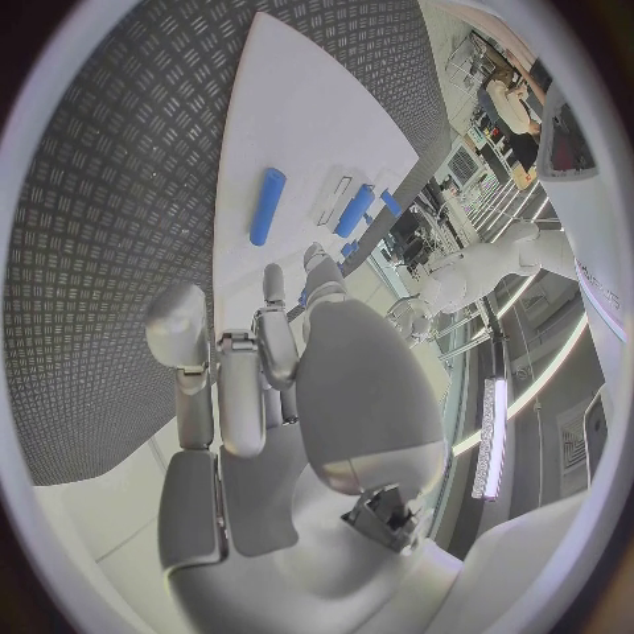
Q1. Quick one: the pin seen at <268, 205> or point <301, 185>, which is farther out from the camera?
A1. point <301, 185>

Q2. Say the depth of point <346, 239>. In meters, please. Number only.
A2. 0.334

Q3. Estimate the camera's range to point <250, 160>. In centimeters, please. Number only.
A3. 8.8

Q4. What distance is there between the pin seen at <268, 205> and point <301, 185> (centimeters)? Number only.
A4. 4.7

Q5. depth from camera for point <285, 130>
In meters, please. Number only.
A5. 0.086

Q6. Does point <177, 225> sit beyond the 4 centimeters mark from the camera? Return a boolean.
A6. true

